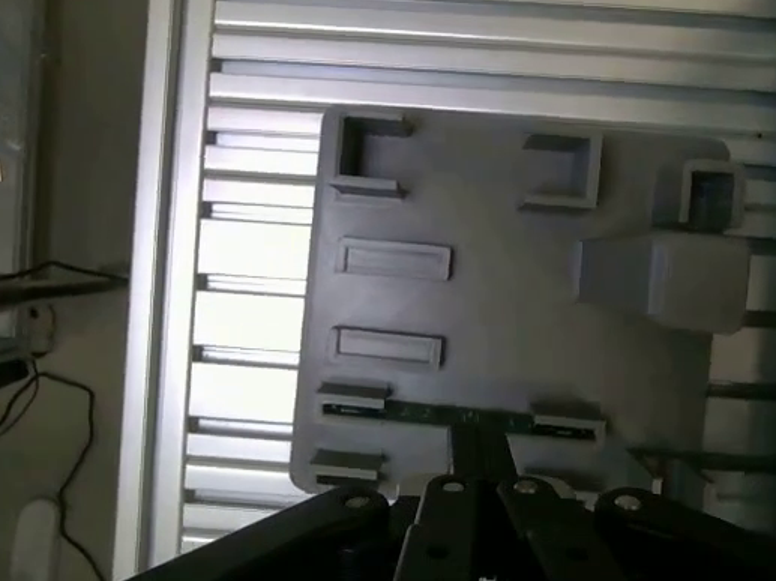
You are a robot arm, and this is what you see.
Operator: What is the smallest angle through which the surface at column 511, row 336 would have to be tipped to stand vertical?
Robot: Around 88 deg
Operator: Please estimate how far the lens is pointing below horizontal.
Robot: Around 83 deg
